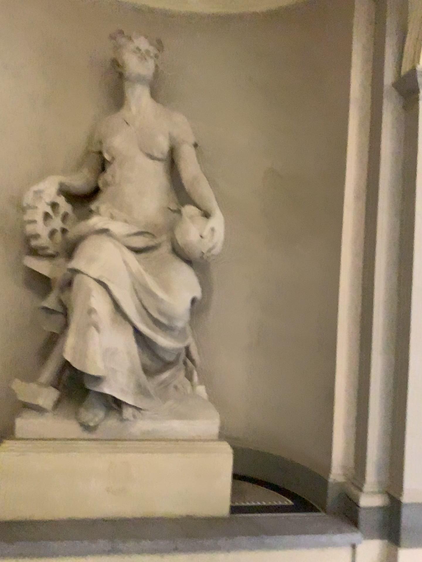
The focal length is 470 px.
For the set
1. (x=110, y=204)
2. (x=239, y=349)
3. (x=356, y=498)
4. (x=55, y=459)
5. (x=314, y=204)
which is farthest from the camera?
(x=239, y=349)

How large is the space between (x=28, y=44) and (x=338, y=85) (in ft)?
8.67

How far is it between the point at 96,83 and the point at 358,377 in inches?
134

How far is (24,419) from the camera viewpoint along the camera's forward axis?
314 cm

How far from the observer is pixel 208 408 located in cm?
354

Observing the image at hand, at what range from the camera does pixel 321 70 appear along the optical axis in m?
3.99

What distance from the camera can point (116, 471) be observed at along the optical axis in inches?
124

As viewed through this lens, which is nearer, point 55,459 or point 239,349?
point 55,459

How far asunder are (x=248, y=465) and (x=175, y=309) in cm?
176

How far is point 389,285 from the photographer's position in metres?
3.38

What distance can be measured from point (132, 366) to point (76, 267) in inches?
30.1

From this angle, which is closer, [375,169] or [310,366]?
[375,169]

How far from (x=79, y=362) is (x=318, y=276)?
2029 millimetres

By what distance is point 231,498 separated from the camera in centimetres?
352

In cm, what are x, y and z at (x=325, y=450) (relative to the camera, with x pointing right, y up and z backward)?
(88, -133, -365)

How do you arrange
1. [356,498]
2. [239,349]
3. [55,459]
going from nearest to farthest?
[55,459]
[356,498]
[239,349]

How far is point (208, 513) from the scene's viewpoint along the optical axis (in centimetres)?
325

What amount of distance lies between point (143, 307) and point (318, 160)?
1.97m

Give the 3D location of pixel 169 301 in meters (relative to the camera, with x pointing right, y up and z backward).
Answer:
(-0.29, -0.14, -3.16)

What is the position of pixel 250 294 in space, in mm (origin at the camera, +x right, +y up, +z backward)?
(351, -134, -4238)

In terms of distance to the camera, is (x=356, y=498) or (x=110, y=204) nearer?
(x=356, y=498)

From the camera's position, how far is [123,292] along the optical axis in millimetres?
3021

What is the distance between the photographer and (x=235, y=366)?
13.9 feet
